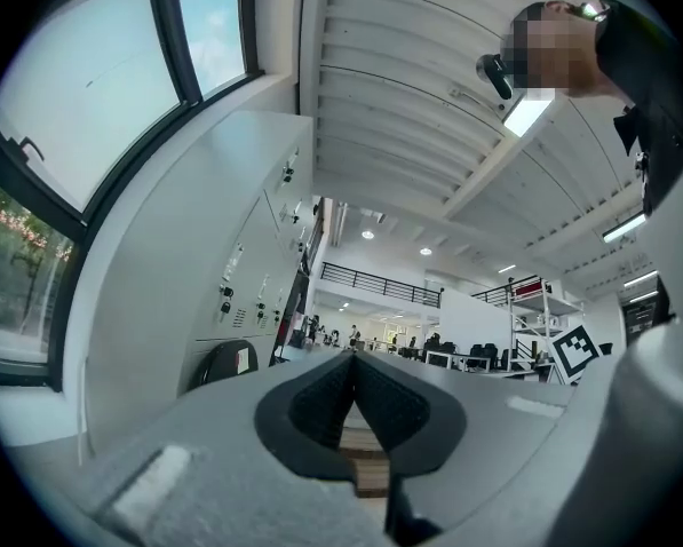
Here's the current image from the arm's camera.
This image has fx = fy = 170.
Q: How far is point <296, 189> located from point <219, 239> in inches?
A: 19.0
Q: Depth of point <219, 239> from the viewer in inches?
A: 14.3
Q: Along the viewing direction, how far away is point <214, 283> in inches?
A: 14.1
